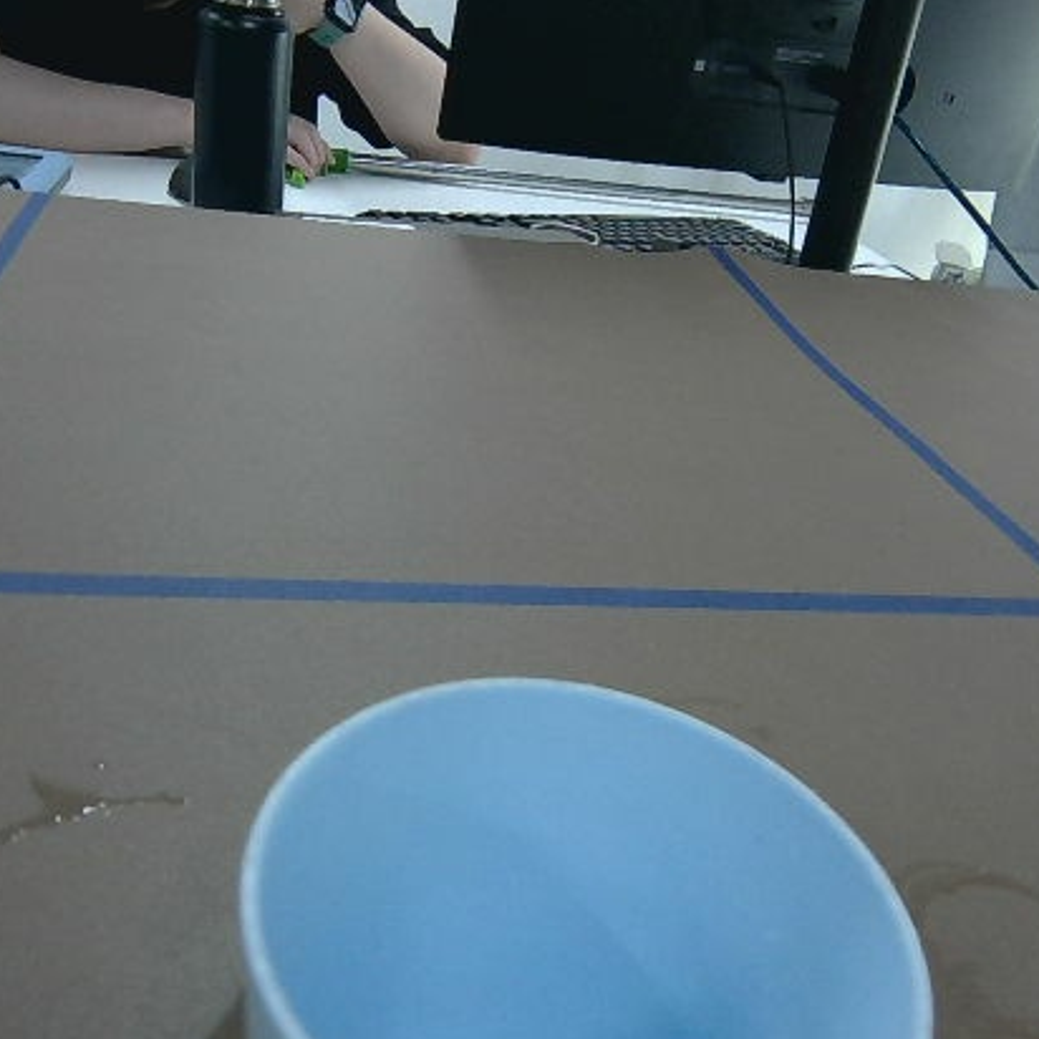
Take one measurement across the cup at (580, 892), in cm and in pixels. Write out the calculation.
Real span ≈ 8.3 cm
Opposite edges: (240, 892), (896, 892)
Span in the image = 896 - 240 = 656 px
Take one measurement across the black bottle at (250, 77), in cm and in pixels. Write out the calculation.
Real span ≈ 7.0 cm
Opposite edges: (194, 75), (290, 80)
Span in the image = sqrt((290 - 194)^2 + (80 - 75)^2) = 96 px
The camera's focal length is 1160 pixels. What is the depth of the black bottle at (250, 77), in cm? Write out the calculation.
Distance from the camera = focal length * real span / span in the image = 1160 * 7.0 / 96 = 84.6 cm
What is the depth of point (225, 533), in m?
0.354
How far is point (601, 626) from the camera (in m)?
0.340
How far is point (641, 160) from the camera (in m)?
0.837
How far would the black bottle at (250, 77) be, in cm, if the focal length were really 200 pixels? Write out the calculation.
Distance from the camera = focal length * real span / span in the image = 200 * 7.0 / 96 = 14.6 cm
